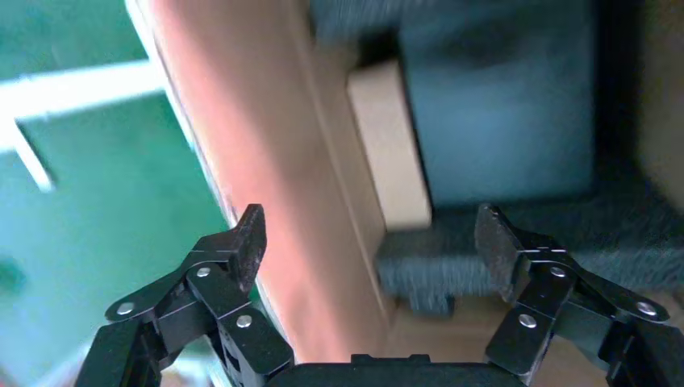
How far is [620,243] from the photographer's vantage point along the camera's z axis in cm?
31.2

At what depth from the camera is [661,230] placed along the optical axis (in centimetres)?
30.5

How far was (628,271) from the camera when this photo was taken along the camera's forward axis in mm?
305

